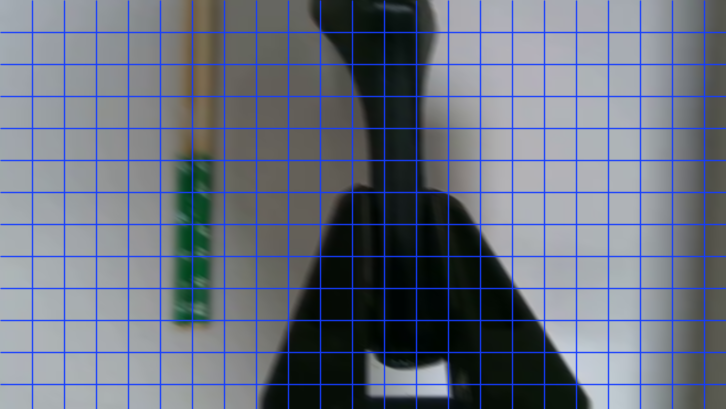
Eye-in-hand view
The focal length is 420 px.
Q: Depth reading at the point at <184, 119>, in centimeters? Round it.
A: 17 centimetres
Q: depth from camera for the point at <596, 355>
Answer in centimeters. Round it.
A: 17 centimetres
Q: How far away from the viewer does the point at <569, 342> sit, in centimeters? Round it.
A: 17 centimetres
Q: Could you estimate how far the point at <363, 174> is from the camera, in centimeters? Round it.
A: 17 centimetres
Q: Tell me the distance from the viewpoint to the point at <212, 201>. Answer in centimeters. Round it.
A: 17 centimetres
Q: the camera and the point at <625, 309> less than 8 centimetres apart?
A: No
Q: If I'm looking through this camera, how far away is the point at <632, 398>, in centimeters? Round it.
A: 17 centimetres
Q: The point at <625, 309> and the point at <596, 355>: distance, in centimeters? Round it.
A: 2 centimetres
